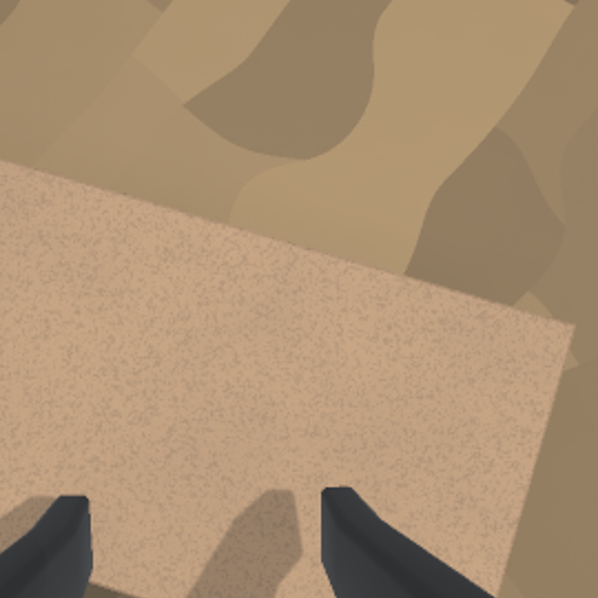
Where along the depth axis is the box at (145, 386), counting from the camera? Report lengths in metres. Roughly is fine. Around 0.17 metres
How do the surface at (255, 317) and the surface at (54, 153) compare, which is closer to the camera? The surface at (255, 317)
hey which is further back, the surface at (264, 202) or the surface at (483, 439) The surface at (264, 202)
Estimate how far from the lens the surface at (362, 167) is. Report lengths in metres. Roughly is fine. Around 0.27 metres
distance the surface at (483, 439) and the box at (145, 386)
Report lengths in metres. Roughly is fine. Around 0.08 metres
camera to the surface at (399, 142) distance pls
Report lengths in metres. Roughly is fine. Around 0.27 metres
